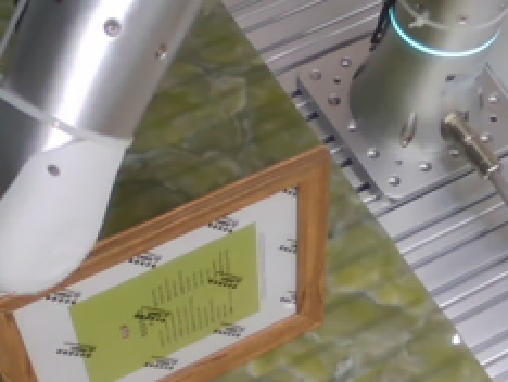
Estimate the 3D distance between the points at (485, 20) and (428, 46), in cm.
6.5
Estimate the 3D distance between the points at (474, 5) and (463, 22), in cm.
2.5
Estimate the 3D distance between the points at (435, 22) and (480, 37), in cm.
5.9
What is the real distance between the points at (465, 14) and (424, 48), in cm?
6.7
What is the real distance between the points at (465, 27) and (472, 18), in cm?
1.3
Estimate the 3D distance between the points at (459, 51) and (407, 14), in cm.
7.0
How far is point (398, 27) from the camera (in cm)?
109.7
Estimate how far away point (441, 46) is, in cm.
107.7
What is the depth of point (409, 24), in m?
1.078
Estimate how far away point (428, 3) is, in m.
1.036
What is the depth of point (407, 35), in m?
1.092
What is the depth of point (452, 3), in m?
1.022
